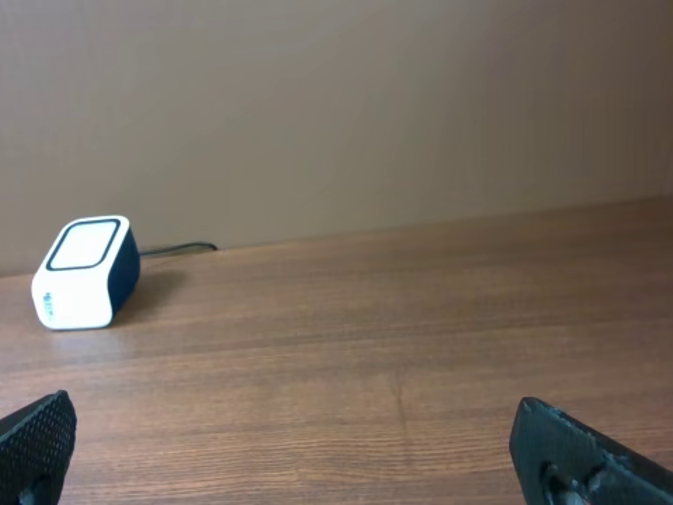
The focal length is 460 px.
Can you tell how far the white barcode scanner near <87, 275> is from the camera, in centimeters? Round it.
Roughly 48 centimeters from the viewpoint.
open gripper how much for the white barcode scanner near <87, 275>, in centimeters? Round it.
The white barcode scanner near <87, 275>: about 11 centimeters.
